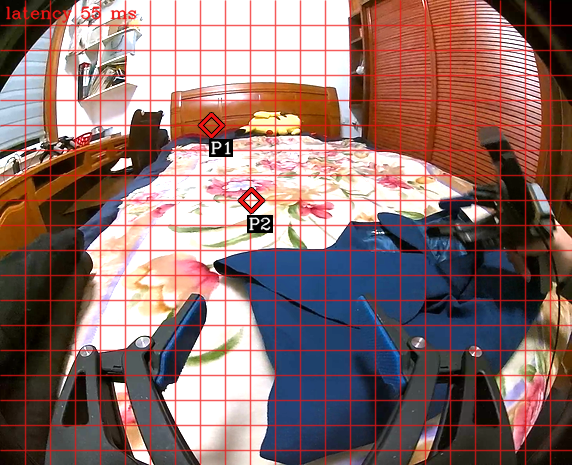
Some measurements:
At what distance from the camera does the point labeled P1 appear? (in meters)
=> 1.439 m
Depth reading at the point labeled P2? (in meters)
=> 0.501 m
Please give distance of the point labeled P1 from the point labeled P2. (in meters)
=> 1.294 m
